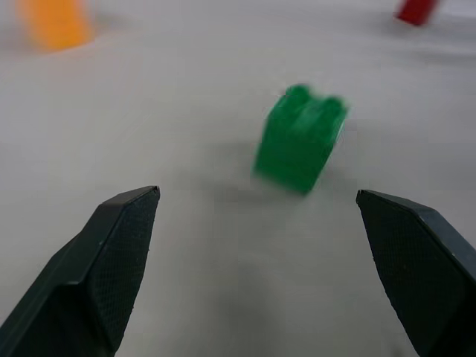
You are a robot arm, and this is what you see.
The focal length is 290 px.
Query: What gripper opening do I need for the green cube? (in cm) Round it.
Result: 3
Query: Whats the length of the green cube
(in cm) Round it.
Result: 5
Query: What's the camera depth reading for the green cube? (in cm) Round it.
Result: 13
